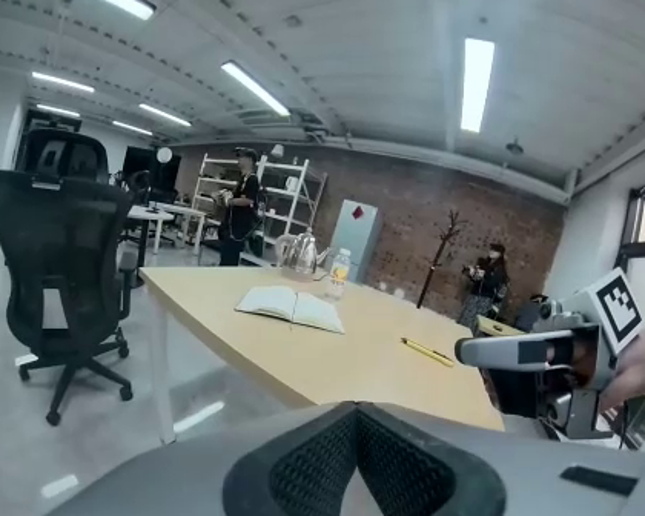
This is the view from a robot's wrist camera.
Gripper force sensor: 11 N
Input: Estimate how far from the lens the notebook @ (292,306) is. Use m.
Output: Roughly 0.64 metres
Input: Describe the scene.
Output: A light wooden table in an office-like room holds an open book, a metal kettle, a bottle and a yellow pen-like object. A black office chair stands to the left, and two people are in the background near white shelves and a brick wall. Another gripper with a black-and-white square marker is visible on the right.
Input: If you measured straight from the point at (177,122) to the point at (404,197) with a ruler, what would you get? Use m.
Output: Roughly 5.05 metres
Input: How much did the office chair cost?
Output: Can't tell from the photo.
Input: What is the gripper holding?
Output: Nothing.
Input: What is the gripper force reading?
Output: The gripper force sensor reads 11 N.
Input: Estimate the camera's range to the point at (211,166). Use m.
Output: Roughly 5.15 metres
